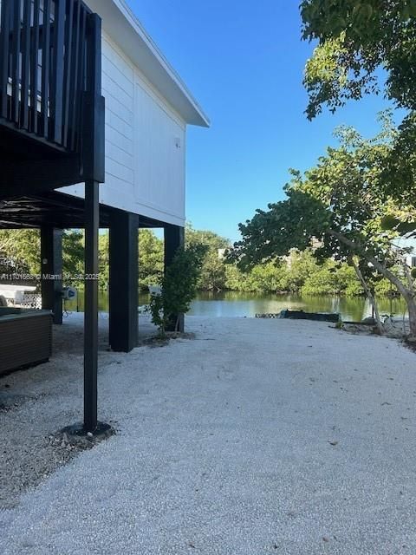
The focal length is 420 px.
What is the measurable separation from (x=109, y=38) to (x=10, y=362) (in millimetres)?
4072

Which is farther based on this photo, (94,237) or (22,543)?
(94,237)

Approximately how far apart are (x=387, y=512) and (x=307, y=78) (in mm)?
5210

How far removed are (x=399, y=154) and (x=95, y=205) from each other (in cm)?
296

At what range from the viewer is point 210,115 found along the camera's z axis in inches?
344

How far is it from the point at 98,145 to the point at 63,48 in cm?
62

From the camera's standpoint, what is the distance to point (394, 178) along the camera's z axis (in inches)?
156

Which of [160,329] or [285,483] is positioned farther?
[160,329]

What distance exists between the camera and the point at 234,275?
2686 centimetres

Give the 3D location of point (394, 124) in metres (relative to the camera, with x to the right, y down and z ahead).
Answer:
(4.14, -3.39, 9.30)

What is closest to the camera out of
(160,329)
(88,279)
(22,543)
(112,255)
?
(22,543)

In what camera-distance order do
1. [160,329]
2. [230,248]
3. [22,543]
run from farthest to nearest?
[230,248] > [160,329] > [22,543]

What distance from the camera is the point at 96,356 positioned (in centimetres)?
299

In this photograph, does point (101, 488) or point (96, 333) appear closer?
point (101, 488)

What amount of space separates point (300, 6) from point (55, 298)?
8049 millimetres

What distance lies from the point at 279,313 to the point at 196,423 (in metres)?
10.5

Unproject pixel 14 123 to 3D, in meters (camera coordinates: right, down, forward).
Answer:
(-1.06, -0.85, 2.30)

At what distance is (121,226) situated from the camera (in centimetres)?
614

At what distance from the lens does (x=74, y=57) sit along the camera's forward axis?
284 centimetres

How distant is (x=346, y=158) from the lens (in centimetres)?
919

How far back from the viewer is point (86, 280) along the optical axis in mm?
2924

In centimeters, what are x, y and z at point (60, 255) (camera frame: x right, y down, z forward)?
(-335, -50, 948)

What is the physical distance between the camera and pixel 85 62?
294 cm
